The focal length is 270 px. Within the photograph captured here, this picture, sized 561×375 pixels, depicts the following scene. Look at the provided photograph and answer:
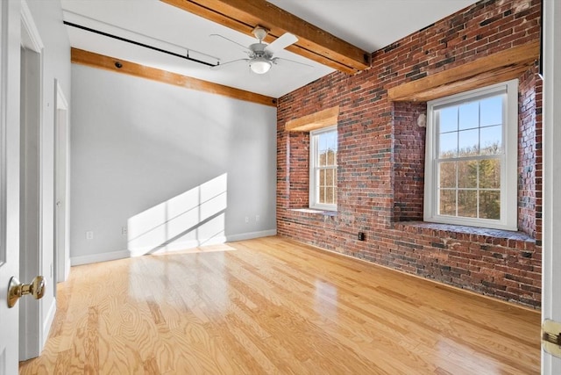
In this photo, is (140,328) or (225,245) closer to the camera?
(140,328)

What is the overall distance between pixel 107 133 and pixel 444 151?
15.3ft

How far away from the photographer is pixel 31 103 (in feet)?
6.10

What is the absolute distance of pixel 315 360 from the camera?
176 centimetres

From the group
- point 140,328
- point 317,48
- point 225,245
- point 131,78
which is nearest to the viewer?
point 140,328

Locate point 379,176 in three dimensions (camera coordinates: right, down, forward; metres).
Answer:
(1.38, -0.16, 3.74)

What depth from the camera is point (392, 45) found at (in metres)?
3.54

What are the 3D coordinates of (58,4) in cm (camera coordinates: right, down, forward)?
(-215, -177, 261)

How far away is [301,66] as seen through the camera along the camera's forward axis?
13.9 feet

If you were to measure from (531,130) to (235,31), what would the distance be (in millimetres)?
3274

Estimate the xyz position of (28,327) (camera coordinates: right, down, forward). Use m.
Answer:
(-1.68, 0.93, 1.80)

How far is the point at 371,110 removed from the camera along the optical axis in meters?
3.84

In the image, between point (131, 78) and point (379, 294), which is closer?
point (379, 294)

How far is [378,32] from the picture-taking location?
3.30 meters

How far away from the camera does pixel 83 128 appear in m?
3.70

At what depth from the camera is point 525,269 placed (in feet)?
8.13

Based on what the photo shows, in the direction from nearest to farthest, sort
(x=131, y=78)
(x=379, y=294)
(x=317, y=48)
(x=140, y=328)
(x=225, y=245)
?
1. (x=140, y=328)
2. (x=379, y=294)
3. (x=317, y=48)
4. (x=131, y=78)
5. (x=225, y=245)

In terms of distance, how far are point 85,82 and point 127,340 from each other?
11.4 ft

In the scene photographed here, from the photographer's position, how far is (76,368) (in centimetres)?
168

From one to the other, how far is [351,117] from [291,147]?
172 centimetres

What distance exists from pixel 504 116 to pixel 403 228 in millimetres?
1659

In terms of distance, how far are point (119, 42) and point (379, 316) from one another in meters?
4.31

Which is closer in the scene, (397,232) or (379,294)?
(379,294)
